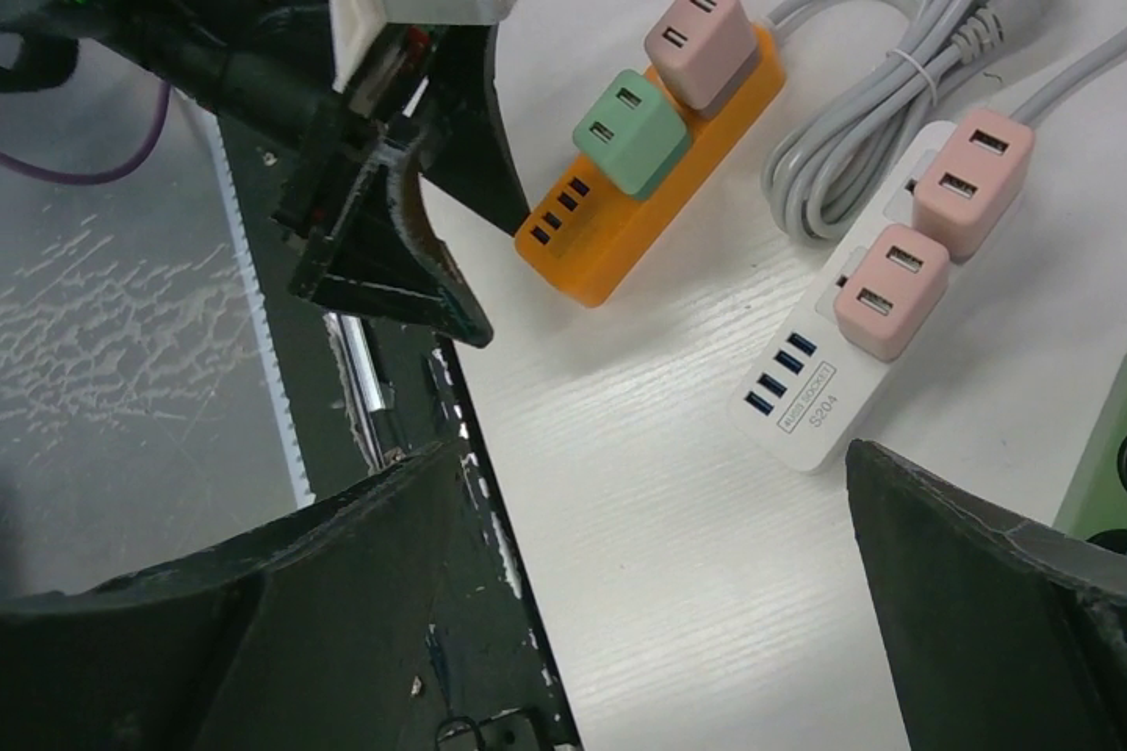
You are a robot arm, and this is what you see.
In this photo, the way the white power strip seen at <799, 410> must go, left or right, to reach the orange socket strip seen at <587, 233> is left.
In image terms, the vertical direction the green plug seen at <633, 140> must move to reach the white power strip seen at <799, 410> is down.
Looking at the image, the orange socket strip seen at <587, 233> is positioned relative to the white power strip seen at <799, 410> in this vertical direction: up.
